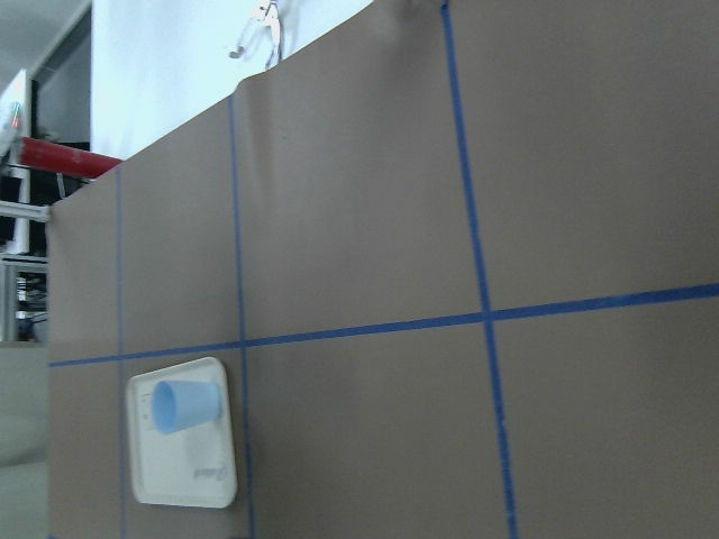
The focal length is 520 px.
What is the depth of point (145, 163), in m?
1.011
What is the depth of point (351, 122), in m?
0.655
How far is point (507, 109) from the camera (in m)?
0.515
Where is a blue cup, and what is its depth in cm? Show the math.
Location: (183, 404)
Edges: (152, 407), (220, 407)
Apparent size = 220 - 152 = 68 px
Actual size: about 10.1 cm
Distance = focal length * actual size / apparent size = 520 * 10.1 / 68 = 77.2 cm
